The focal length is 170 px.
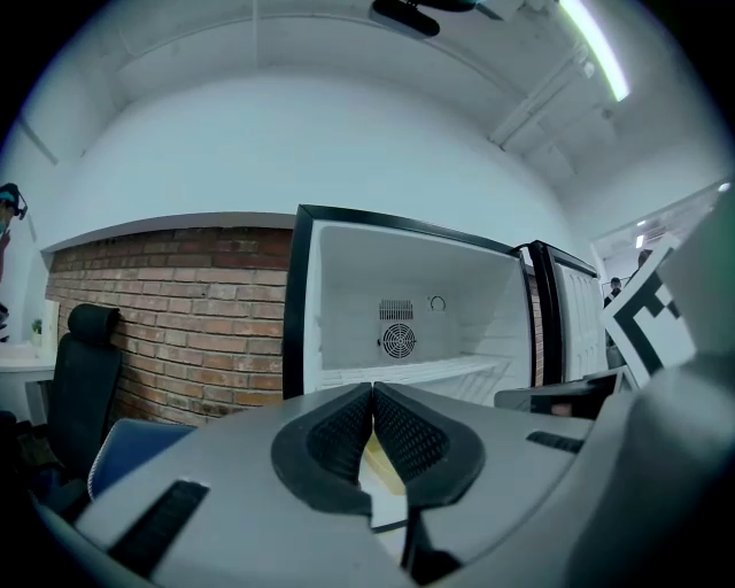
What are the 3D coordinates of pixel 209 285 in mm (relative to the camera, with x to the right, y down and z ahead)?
(-586, -39, 496)

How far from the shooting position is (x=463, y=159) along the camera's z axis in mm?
774

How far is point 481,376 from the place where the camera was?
0.349 meters

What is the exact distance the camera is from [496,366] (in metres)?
0.314

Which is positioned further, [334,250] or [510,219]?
[510,219]

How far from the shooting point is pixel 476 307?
0.385 metres

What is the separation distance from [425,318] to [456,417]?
1.296 feet

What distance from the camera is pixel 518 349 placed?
27.1cm

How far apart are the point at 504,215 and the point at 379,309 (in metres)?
0.939

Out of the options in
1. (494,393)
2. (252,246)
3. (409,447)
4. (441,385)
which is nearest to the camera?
(409,447)

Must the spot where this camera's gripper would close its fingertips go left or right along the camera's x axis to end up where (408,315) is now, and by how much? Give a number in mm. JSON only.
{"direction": "right", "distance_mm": 85}

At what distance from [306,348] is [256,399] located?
0.536 m

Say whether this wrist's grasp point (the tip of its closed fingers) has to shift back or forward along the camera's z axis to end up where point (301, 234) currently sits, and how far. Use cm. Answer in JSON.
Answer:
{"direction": "forward", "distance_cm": 7.7}

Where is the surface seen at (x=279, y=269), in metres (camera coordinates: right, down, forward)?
(-0.328, -0.096, 0.578)

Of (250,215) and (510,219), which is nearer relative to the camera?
(250,215)

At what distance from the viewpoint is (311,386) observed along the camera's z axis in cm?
16.2

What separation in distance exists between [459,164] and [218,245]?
47.34 inches

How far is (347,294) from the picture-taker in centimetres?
40.3

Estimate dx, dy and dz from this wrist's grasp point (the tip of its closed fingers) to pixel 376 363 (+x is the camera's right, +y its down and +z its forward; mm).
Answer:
(3, 103, 277)

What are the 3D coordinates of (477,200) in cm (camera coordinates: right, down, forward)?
(52.8, -47.8, 72.4)

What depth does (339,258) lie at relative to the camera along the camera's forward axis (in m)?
0.283

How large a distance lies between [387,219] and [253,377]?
24.60 inches

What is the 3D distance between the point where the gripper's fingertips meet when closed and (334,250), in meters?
0.200

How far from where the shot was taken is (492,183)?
808 mm

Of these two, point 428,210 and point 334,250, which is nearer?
point 334,250

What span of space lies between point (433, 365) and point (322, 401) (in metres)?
0.287

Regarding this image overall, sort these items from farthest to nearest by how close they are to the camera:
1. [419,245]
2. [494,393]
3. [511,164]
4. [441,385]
1. [511,164]
2. [441,385]
3. [494,393]
4. [419,245]
